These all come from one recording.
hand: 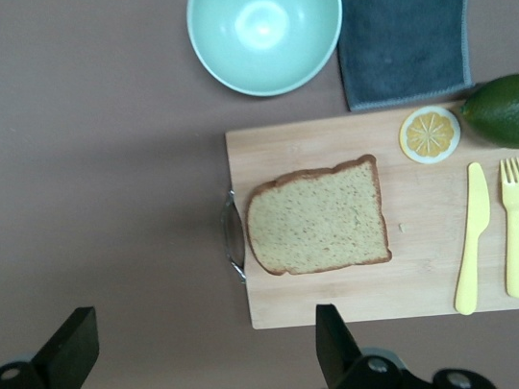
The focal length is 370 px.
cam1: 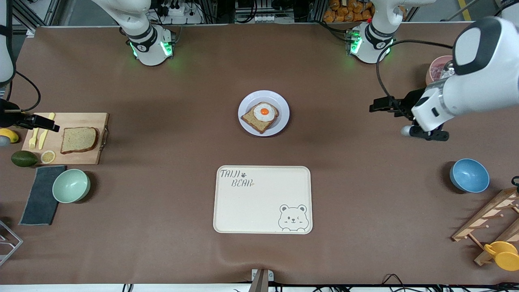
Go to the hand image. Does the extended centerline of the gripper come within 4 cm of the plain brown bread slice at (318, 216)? No.
